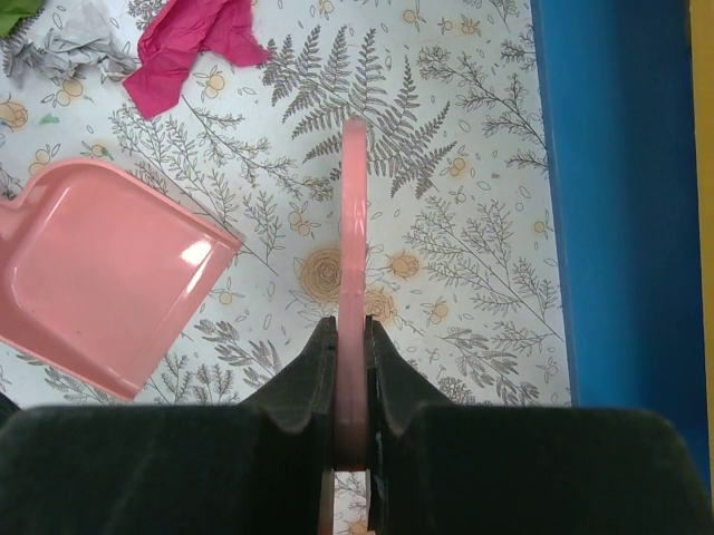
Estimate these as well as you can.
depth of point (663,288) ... 33.1 cm.
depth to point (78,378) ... 30.3 cm.
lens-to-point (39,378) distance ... 31.8 cm.
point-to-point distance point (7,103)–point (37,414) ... 34.9 cm.
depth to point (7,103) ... 28.8 cm.
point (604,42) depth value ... 30.2 cm.
